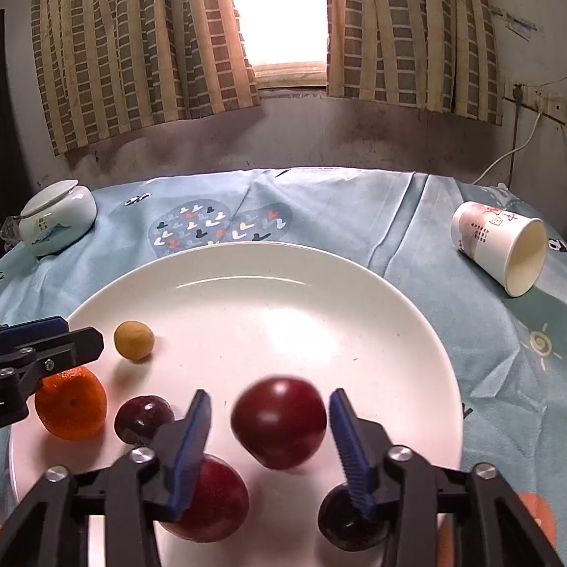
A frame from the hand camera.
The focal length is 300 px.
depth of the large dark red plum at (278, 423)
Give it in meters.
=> About 0.102 m from the camera.
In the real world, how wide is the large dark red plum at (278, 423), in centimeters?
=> 3.6 cm or so.
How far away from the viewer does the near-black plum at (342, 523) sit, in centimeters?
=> Roughly 9.4 cm from the viewpoint.
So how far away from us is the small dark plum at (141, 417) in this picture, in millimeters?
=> About 134 mm.
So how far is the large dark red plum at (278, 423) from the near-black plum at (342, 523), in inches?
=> 1.9 in
